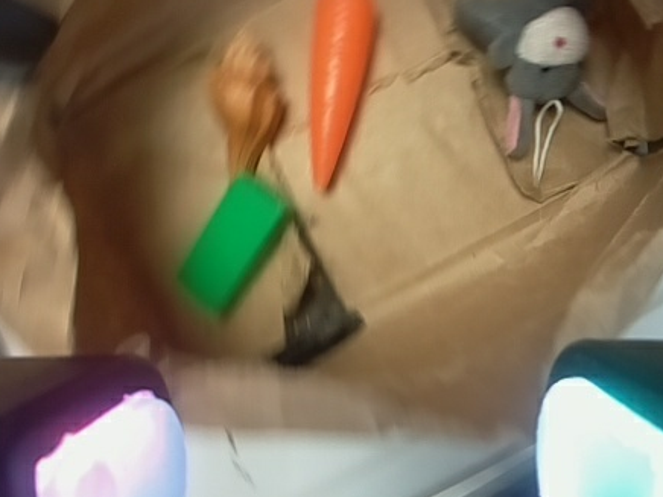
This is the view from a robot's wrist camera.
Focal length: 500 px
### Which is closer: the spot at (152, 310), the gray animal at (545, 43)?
The gray animal at (545, 43)

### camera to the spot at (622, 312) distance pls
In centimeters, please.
12.5 centimeters

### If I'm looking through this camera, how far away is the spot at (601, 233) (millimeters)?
209 millimeters

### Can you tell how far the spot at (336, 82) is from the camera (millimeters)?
225 millimeters

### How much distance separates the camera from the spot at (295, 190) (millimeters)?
243 millimeters

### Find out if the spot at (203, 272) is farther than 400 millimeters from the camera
No

